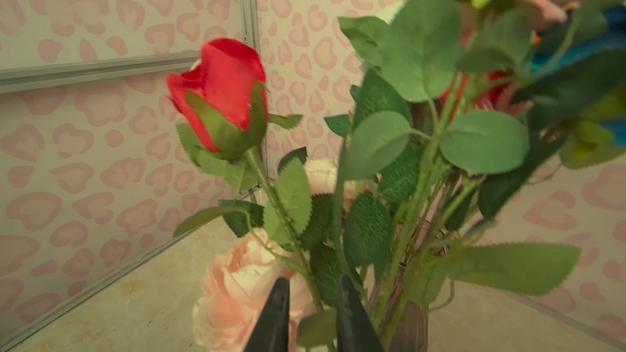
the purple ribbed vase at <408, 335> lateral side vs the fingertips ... right
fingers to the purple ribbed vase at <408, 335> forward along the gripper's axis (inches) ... 5.9
